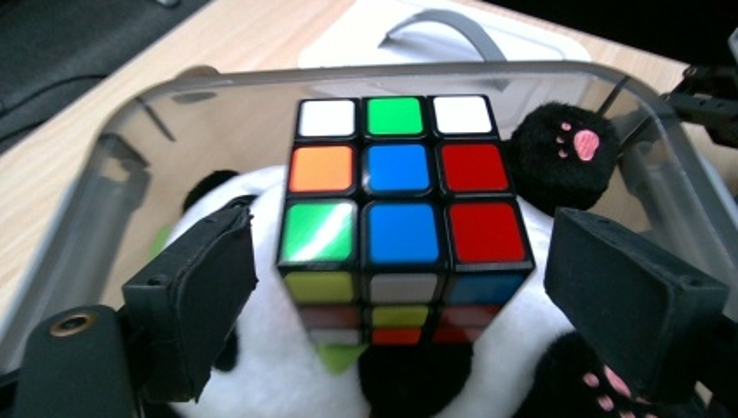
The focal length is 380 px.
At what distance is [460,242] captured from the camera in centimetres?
8.3

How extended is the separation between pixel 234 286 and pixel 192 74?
35.6 cm

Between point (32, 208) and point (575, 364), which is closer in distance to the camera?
point (575, 364)

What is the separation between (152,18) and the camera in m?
1.496

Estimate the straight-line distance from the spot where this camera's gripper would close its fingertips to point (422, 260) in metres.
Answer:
0.033

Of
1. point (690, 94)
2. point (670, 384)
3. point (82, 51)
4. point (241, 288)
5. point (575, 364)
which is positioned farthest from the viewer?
point (82, 51)

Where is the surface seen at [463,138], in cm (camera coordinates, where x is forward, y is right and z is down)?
(9.9, 2.5, -1.9)

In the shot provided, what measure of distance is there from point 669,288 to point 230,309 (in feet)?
0.274

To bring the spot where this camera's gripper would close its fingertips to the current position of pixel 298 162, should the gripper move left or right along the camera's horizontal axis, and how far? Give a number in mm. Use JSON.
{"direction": "left", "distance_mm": 27}

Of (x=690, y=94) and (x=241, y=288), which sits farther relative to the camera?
(x=690, y=94)

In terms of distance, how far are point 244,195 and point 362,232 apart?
0.108 metres

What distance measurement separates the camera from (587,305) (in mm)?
81

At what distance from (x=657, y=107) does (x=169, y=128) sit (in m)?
0.215

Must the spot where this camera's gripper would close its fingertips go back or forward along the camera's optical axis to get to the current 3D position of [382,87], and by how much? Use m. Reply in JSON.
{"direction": "forward", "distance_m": 0.066}

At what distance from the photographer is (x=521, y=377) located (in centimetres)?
13.0

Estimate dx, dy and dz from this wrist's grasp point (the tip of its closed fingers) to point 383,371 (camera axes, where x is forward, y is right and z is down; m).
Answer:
(0.016, -0.004, 0.049)

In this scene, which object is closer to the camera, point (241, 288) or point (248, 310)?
point (241, 288)

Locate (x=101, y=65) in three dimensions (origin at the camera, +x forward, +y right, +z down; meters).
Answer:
(1.364, -0.973, -0.524)

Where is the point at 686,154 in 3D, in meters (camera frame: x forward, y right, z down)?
(0.142, 0.121, -0.021)

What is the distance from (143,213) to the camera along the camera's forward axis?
176 millimetres

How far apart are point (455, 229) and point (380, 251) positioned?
0.018 meters

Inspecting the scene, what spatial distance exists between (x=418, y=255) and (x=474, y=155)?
32 millimetres

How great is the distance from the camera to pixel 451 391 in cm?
12.7

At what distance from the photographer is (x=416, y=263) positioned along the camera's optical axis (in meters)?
0.080

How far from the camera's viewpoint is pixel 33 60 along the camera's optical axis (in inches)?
54.88

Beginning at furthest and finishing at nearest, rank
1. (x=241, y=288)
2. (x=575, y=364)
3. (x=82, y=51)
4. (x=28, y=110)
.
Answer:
(x=82, y=51)
(x=28, y=110)
(x=575, y=364)
(x=241, y=288)

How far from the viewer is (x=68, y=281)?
0.138 meters
